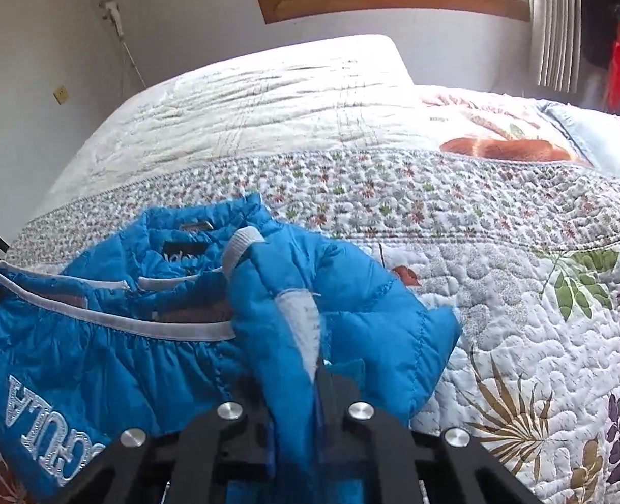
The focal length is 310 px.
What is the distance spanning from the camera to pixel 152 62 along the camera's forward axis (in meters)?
1.41

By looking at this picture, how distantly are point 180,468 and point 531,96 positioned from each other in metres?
2.07

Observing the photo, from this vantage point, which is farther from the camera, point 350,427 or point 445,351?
point 445,351

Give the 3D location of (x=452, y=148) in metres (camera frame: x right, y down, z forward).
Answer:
(0.206, -0.152, 0.401)

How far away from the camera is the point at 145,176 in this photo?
0.50 m

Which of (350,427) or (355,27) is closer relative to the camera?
(350,427)

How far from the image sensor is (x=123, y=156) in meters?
0.60

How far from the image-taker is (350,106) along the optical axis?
0.49 m

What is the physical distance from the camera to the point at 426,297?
252mm

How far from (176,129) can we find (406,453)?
706 mm

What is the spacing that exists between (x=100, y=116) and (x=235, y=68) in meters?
1.18

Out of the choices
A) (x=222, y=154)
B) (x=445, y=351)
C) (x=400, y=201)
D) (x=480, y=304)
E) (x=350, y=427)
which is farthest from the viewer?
(x=222, y=154)

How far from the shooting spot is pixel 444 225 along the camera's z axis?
0.29m

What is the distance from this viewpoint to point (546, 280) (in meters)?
0.24

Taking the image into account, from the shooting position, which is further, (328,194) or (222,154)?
(222,154)

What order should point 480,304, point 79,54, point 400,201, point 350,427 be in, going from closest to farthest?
1. point 350,427
2. point 480,304
3. point 400,201
4. point 79,54

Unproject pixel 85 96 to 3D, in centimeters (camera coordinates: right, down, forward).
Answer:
(-124.4, -91.9, 125.5)

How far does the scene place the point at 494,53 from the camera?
1.19 metres

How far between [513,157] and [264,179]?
363 mm

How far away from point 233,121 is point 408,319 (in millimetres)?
501

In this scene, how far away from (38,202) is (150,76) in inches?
38.53

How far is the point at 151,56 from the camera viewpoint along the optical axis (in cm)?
137.4

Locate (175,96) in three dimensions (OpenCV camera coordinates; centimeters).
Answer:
(-38.9, -46.7, 77.6)
